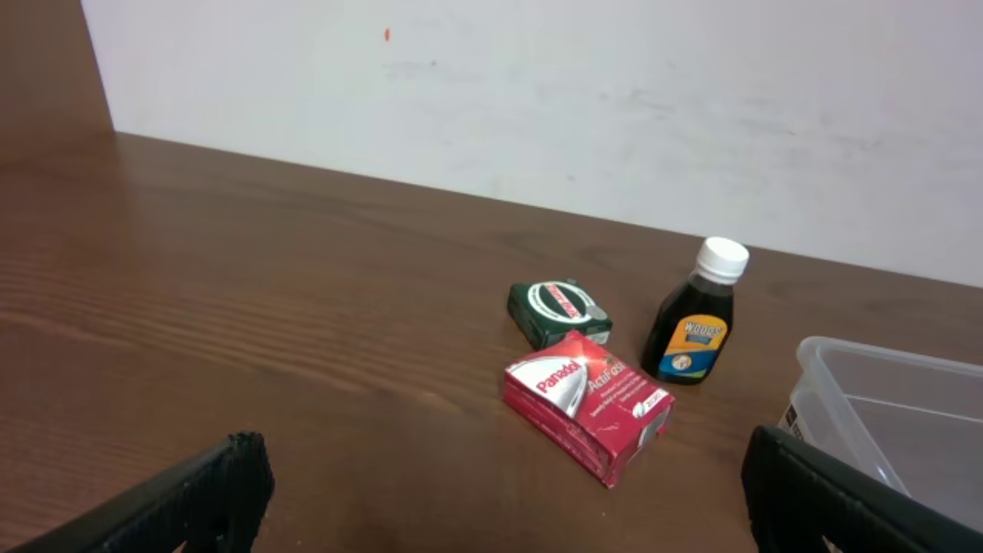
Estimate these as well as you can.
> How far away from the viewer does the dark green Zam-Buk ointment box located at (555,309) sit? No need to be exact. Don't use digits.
thirty-nine centimetres
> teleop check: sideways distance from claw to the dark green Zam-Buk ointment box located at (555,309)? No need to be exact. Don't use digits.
right five centimetres
